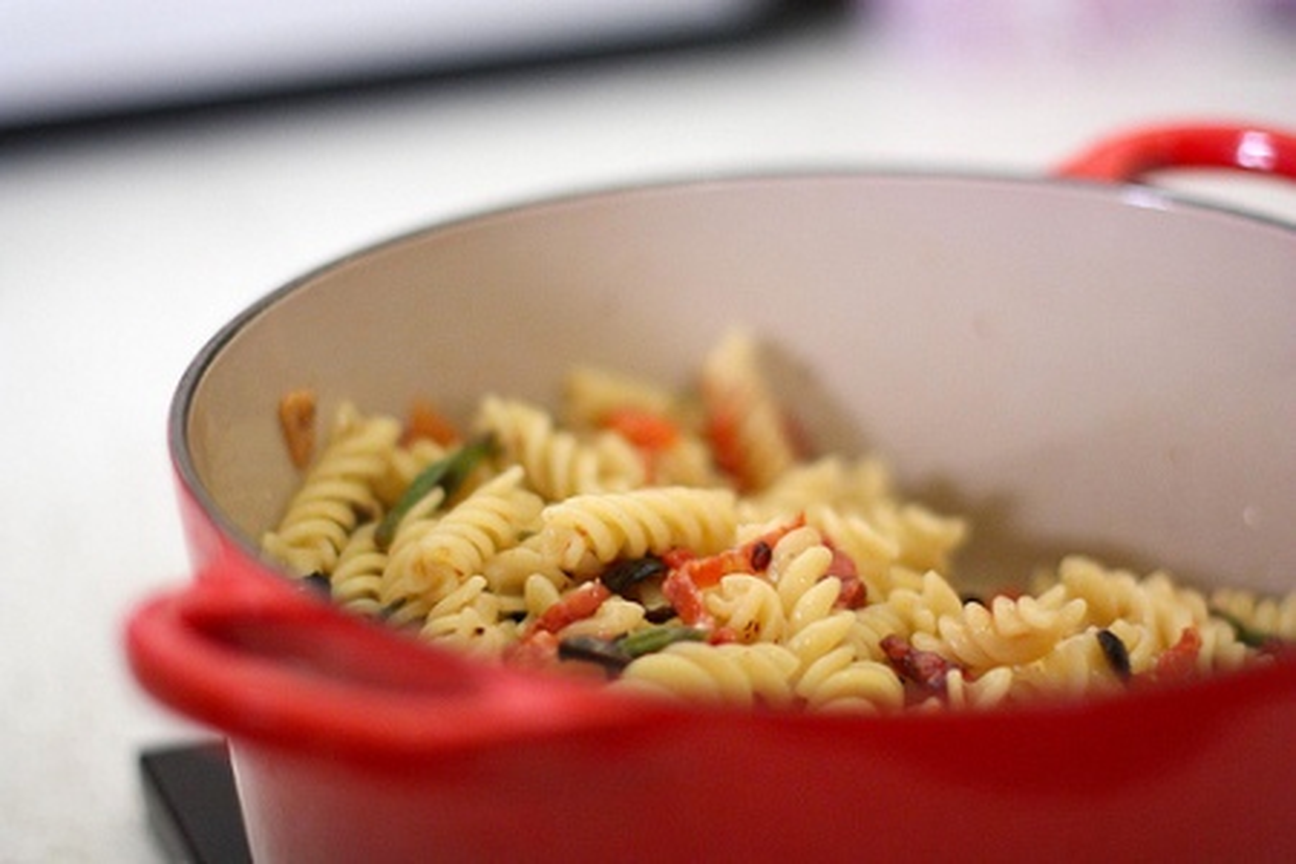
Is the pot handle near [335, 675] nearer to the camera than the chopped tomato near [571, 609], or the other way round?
pot handle
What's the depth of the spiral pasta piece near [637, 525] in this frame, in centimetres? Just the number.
55.4
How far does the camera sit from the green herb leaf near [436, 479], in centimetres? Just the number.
60.0
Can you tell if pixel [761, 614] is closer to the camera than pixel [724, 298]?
yes
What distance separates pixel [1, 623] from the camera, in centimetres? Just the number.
68.6
